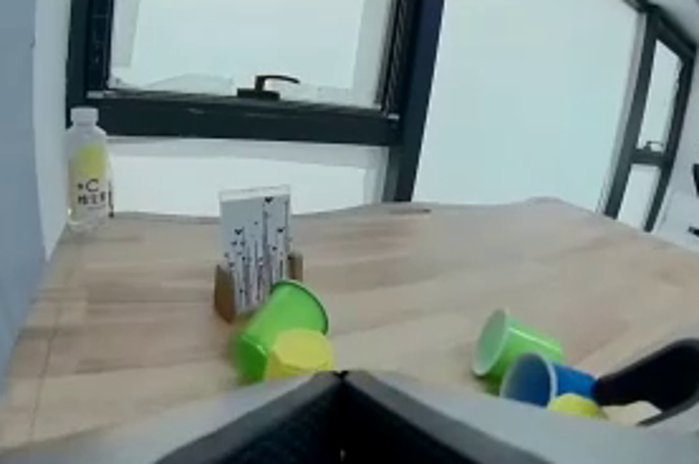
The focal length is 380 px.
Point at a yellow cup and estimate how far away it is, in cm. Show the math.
Location: (299, 354)
Endpoints: (268, 354), (331, 354)
Apparent size = 331 − 268 = 63 px
True size ≈ 4.6 cm
Depth = focal length × true size / apparent size = 380 × 4.6 / 63 = 27.7 cm
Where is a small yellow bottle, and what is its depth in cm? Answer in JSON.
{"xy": [84, 139], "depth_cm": 51.9}
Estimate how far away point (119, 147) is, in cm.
86.8
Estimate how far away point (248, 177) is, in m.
1.03
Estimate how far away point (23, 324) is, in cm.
32.8
